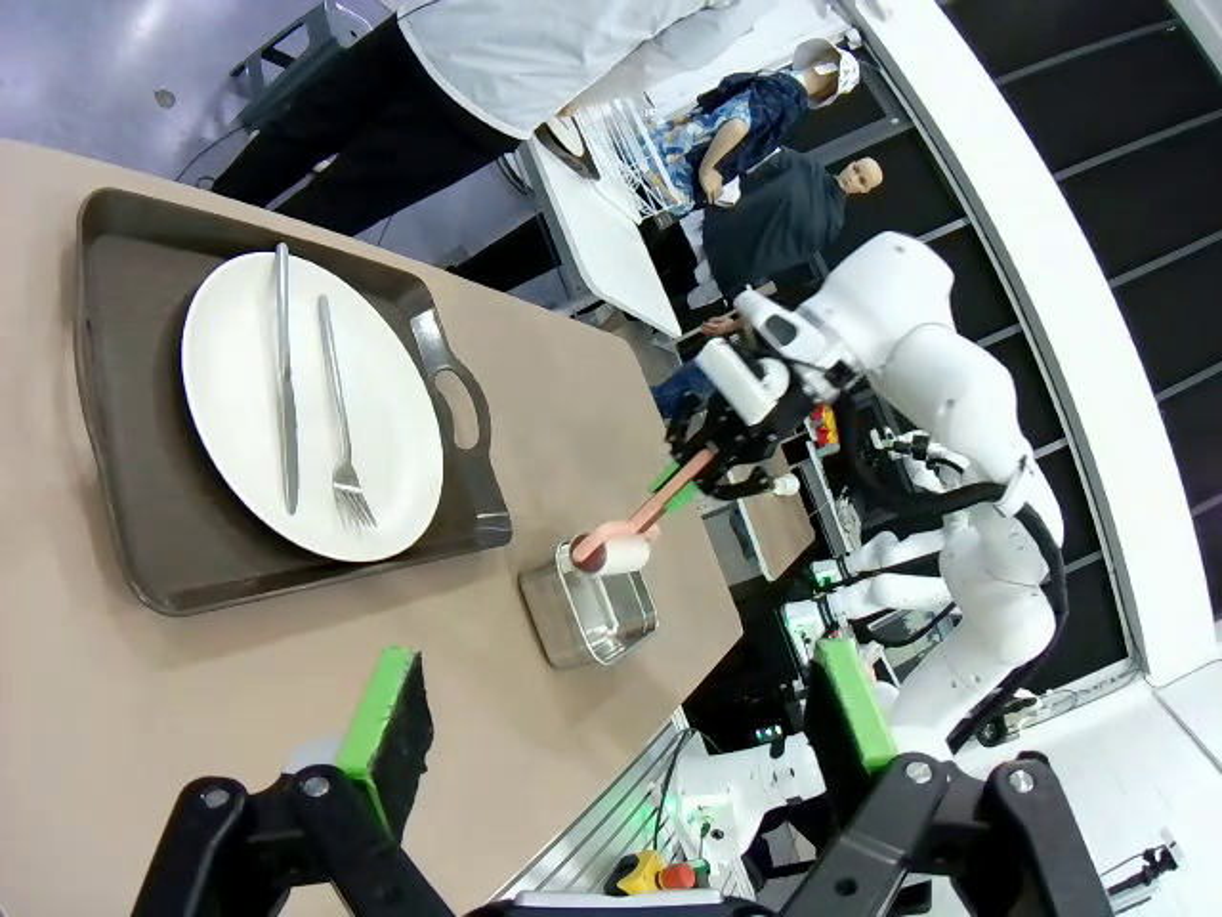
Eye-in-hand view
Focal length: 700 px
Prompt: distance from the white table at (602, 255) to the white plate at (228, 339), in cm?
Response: 107.5 cm

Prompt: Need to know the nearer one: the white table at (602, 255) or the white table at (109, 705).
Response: the white table at (109, 705)

